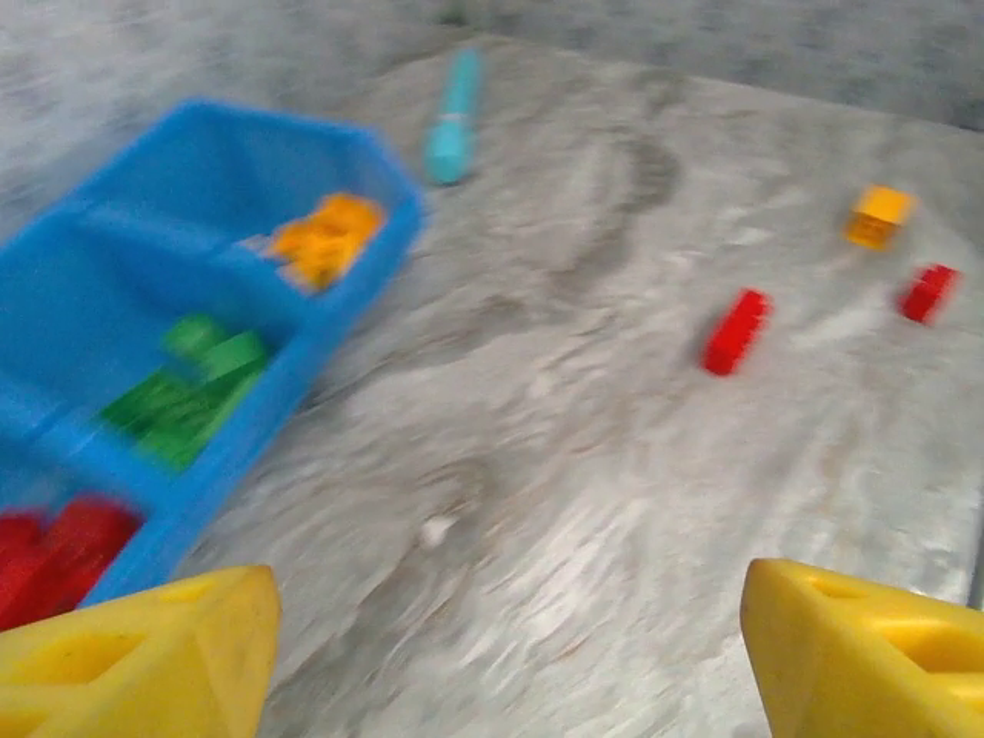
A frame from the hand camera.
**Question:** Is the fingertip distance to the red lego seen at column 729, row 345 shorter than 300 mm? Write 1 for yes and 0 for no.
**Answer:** 0

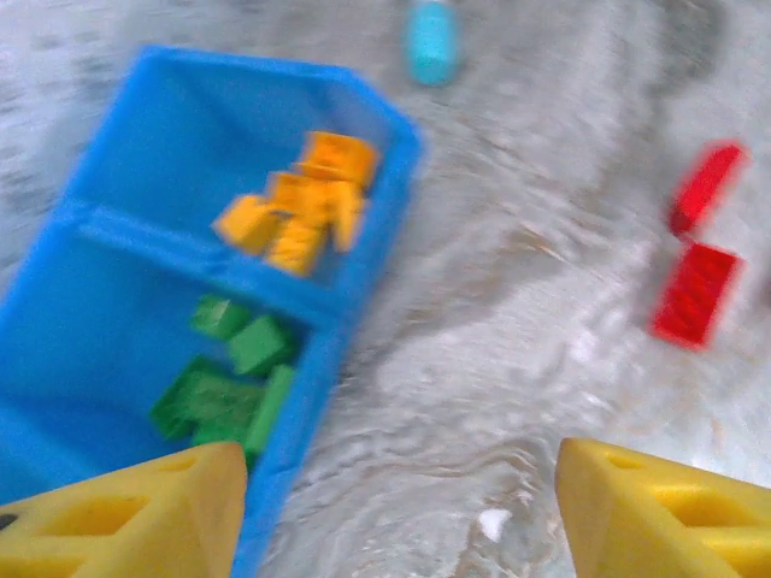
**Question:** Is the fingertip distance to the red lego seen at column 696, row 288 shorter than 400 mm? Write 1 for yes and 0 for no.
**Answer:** 1

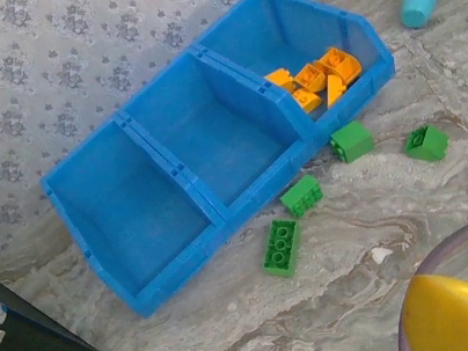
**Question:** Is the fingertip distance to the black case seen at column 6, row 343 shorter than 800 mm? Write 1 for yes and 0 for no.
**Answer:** 1

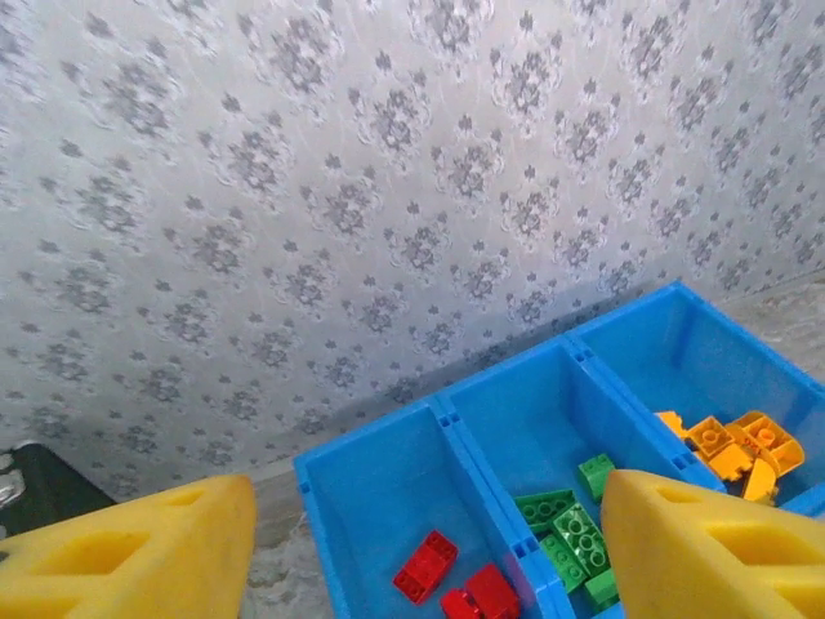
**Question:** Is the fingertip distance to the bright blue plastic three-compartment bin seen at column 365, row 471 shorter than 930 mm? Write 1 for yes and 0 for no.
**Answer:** 1

